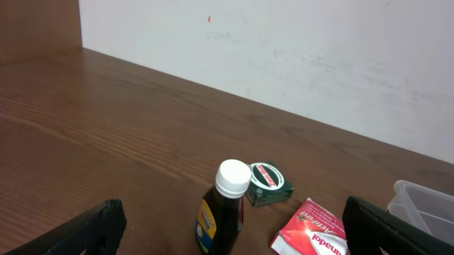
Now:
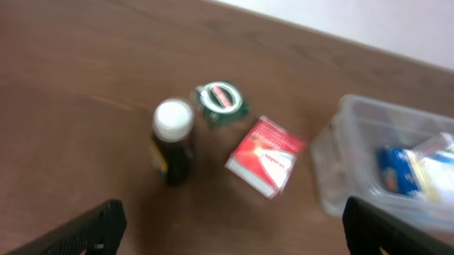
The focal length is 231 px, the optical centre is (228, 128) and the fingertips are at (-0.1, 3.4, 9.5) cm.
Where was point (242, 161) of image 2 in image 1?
[292, 240]
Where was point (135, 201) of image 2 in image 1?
out of view
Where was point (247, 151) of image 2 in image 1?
[297, 230]
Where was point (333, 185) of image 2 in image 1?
out of view
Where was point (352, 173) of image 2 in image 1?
out of view
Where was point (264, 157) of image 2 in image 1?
[315, 239]
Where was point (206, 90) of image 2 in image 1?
[252, 167]
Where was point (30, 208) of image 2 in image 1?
out of view
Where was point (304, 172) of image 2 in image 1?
out of view
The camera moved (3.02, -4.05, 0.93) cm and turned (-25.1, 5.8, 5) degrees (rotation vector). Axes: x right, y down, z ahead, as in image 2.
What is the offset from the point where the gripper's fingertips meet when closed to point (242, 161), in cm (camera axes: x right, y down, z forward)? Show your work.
Same point in image 1: (292, 240)
Lens distortion: small
With the camera's turn undone = (292, 240) rotated by (25.1, -5.8, -5) degrees = (267, 126)
Parallax in y = 126 - 161 = -35 px
Pixels from centre = 126 - 128 = -2 px
Depth = (focal length * move down - pixels from centre * move ahead) / parallax = (231 * (-4.05) - (-2) * 0.93) / (-35) = (-935.55 - (-1.86)) / (-35) = -933.69 / (-35) = 26.7 cm
Right of the camera = (x - centre x) * depth / focal length = (242 - 228) * 26.7 / 231 = 1.6 cm
Down from the camera = (y - centre y) * depth / focal length = (161 - 128) * 26.7 / 231 = 3.8 cm
From the fingertips = (right, down, depth) - fingertips = (1.6, 3.8, 26.7) - (-0.1, 3.4, 9.5) = (1.7, 0.4, 17.2) cm
Is that point where the fingertips would close? no
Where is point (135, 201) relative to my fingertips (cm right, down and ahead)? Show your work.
Same point in image 1: out of view, so can't triangulate
Depth by eye ~ 25.0 cm
Right of the camera = (x - centre x) * depth / focal length = (135 - 228) * 25.0 / 231 = -10.1 cm
Down from the camera = (y - centre y) * depth / focal length = (201 - 128) * 25.0 / 231 = 7.9 cm
From the fingertips = (right, down, depth) - fingertips = (-10.1, 7.9, 25.0) - (-0.1, 3.4, 9.5) = (-10.0, 4.5, 15.5) cm
Is that point where the fingertips would close? no
